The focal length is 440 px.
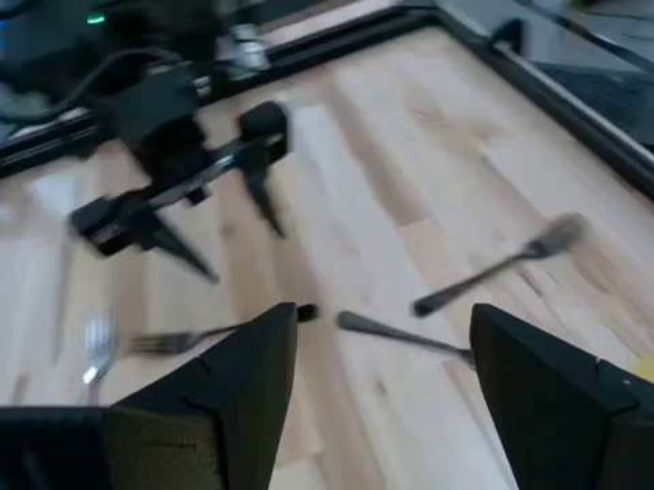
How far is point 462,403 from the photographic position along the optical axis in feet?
1.061

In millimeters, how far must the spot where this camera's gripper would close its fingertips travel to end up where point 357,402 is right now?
257

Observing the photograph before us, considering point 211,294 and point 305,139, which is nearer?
point 211,294

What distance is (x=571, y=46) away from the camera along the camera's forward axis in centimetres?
203.1

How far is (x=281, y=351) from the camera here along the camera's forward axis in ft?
0.292

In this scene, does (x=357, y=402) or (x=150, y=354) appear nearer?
(x=357, y=402)

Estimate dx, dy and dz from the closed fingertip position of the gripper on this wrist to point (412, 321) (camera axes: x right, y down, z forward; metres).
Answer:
(0.058, 0.047, 0.268)

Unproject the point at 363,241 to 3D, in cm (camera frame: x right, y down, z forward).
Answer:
(3.7, -0.3, 44.7)

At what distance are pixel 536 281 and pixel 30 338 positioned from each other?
0.500 m

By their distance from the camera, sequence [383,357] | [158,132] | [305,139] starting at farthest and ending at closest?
1. [305,139]
2. [383,357]
3. [158,132]

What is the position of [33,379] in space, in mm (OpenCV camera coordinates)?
(-281, 128, 429)

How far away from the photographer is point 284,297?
424 mm

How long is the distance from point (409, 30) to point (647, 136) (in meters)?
0.503

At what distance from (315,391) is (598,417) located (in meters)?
0.315

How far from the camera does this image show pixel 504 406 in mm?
86

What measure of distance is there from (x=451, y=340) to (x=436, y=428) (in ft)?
0.234

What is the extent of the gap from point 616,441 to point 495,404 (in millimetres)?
36

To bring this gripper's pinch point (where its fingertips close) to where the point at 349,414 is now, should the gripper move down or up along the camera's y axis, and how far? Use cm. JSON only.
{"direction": "down", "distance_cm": 11.2}

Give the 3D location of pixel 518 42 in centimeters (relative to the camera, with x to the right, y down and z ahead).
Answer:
(26.7, -28.2, 60.3)

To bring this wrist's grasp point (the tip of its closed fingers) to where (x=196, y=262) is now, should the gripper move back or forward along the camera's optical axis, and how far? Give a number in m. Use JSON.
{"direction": "forward", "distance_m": 0.227}

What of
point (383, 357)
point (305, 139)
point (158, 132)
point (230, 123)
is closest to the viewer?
point (158, 132)

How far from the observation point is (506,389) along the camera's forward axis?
8.6cm

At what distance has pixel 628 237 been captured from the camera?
1.242ft

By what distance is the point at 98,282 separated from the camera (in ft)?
1.626

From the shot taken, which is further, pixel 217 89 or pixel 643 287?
pixel 217 89

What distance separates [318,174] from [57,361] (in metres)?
0.333

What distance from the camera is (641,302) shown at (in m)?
0.339
